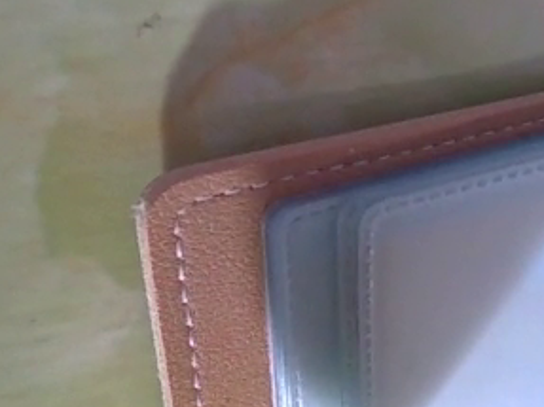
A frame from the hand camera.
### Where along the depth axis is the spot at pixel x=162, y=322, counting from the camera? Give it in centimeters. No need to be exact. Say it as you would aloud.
Eight centimetres

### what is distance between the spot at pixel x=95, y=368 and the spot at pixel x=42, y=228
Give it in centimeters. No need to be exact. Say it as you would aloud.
Two centimetres

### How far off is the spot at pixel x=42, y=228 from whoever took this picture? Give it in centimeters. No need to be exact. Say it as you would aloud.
Eight centimetres

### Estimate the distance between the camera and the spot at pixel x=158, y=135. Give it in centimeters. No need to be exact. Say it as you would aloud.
Eight centimetres

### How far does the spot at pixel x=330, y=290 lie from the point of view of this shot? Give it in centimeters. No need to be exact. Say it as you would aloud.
Eight centimetres

